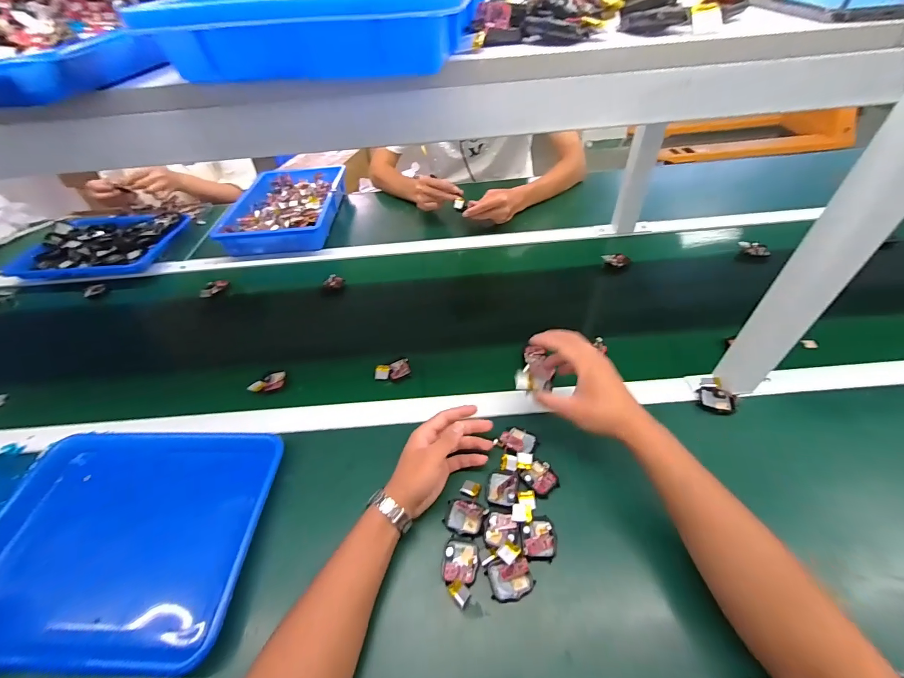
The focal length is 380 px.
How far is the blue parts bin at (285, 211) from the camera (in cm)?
99.0
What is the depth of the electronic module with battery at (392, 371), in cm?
61.6
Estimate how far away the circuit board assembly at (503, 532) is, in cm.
44.0
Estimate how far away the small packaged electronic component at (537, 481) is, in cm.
47.9
